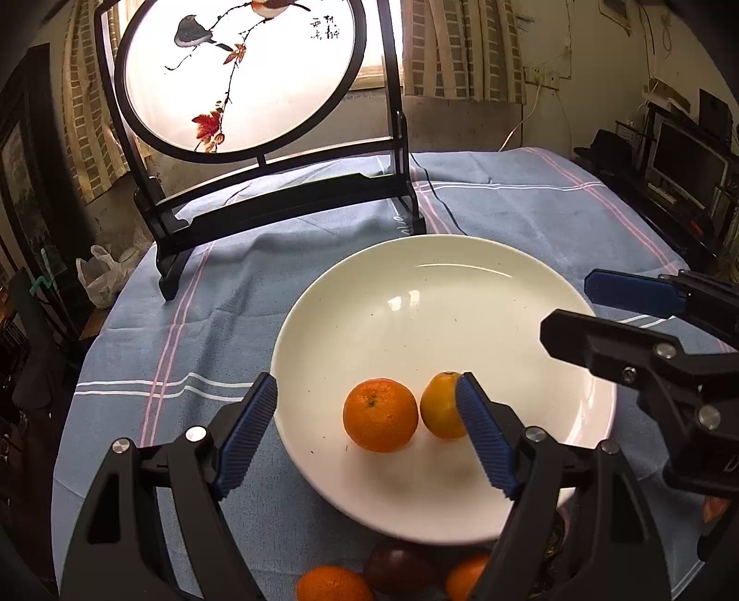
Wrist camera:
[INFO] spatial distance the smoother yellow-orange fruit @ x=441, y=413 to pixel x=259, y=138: 33.3 centimetres
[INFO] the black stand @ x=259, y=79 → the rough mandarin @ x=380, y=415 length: 34.6 centimetres
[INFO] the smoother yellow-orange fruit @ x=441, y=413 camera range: 14.8 centimetres
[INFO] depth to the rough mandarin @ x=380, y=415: 14.8 centimetres
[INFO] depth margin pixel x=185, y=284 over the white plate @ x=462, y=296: 7.9 centimetres
